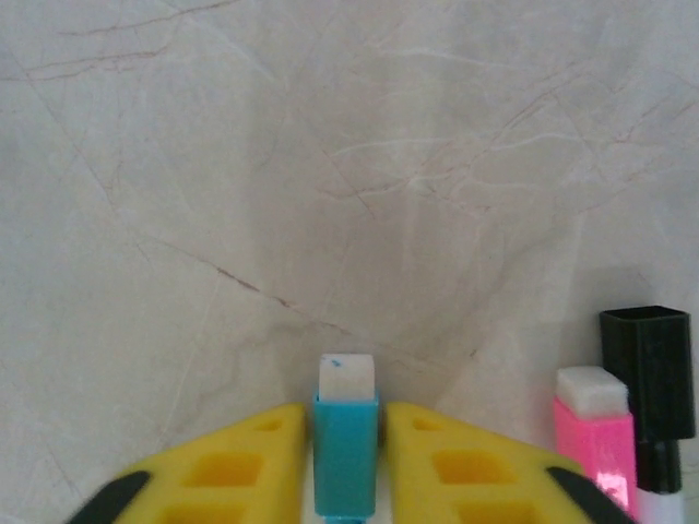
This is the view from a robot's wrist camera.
Straight-line distance, the pink cap at (596, 437) to the black cap at (647, 366): 1.6cm.
The 3D distance between pixel (668, 492) and pixel (249, 230) comes to 9.8cm.
From pixel (122, 103) to pixel (359, 284) it is 6.5cm.
